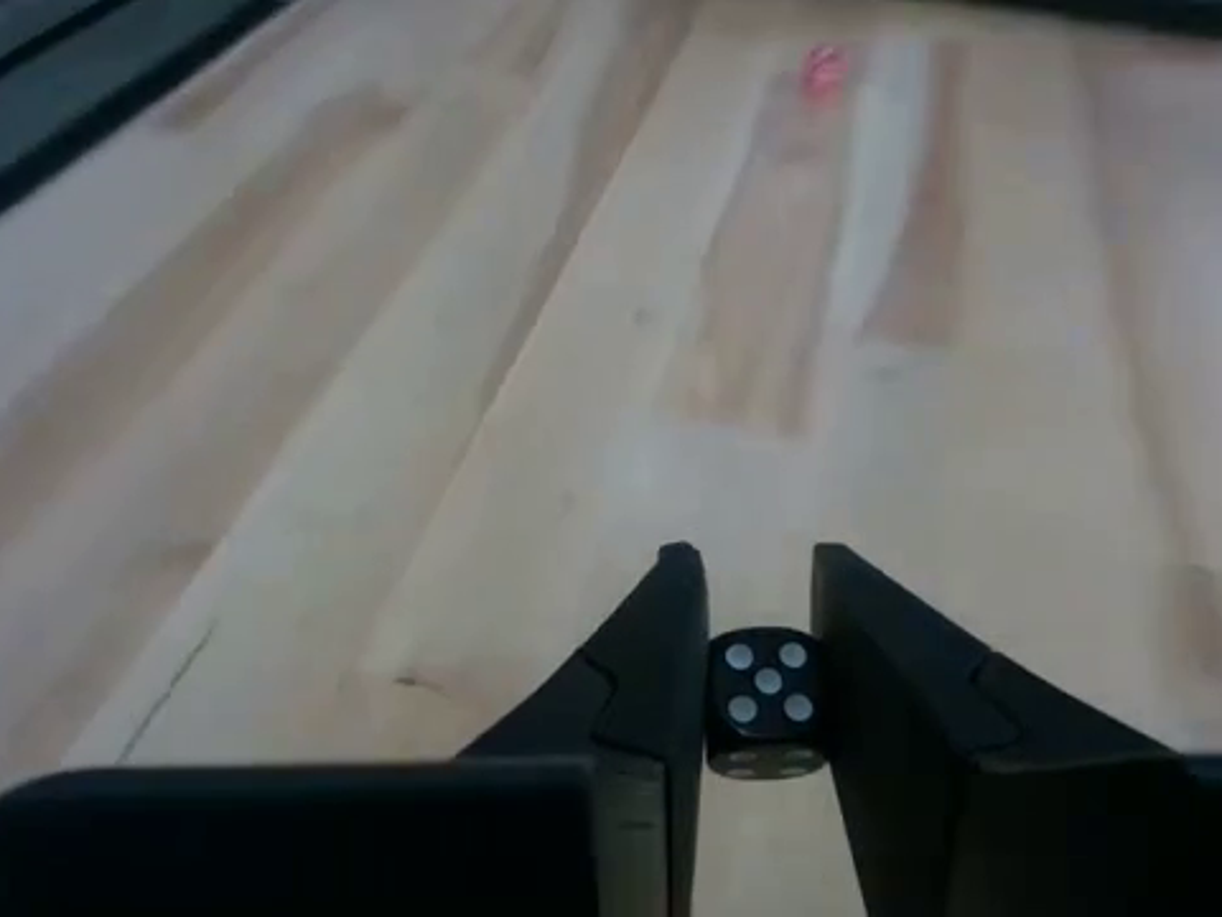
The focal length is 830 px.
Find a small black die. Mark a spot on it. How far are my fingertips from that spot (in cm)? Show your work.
Where the fingertips would meet: pixel (776, 596), depth ≈ 10.9 cm
Small black die: pixel (765, 699), depth ≈ 9.1 cm
Ahead = object depth − fingertip depth = 9.1 − 10.9 = -1.8 cm
Right of the fingertips ≈ -0.3 cm
Down from the fingertips ≈ 0.8 cm
Straight-line distance = √(ahead² + right² + down²) = √((-1.8)² + (-0.3)² + 0.8²) = 2.0 cm
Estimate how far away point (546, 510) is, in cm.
20.9
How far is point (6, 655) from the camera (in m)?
0.18
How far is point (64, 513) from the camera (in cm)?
20.0
